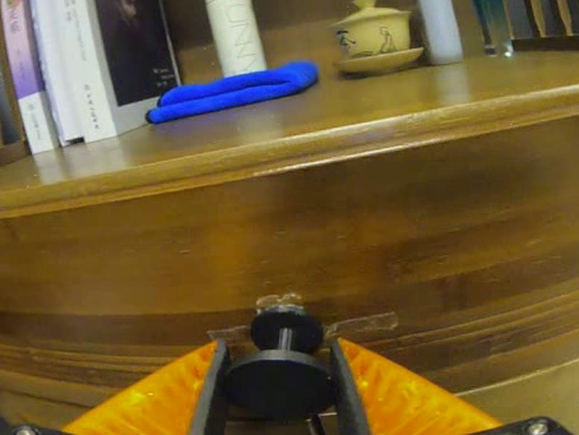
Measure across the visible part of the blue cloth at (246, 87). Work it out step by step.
Physical span: about 19.3 cm
Edges: (154, 107), (317, 72)
Span in pixels = sqrt((317 - 154)^2 + (107 - 72)^2) = 167 px
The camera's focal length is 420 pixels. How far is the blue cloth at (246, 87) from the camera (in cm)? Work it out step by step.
Depth = focal length * physical span / span in pixels = 420 * 19.3 / 167 = 48.5 cm
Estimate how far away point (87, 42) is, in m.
0.398
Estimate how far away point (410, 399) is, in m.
0.092
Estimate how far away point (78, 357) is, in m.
0.183
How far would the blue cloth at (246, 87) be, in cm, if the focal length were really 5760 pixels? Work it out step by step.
Depth = focal length * physical span / span in pixels = 5760 * 19.3 / 167 = 665.7 cm
